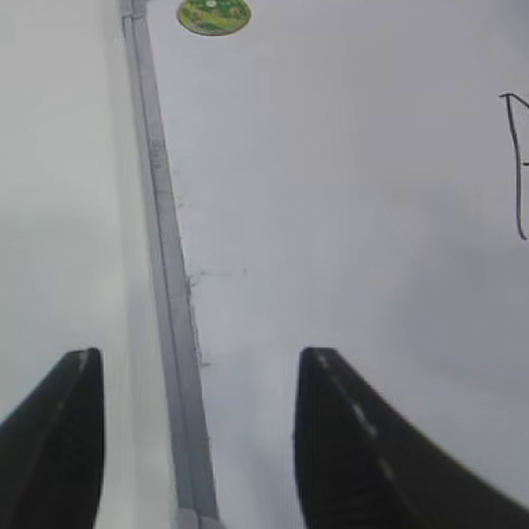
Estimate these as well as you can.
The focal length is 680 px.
The board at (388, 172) lies to the gripper's right.
The round green sticker has a depth from the camera of 20 inches.
Looking down the gripper's axis, the fingertips are behind the board by 11 inches.
Horizontally, the round green sticker is offset from the gripper to the right.
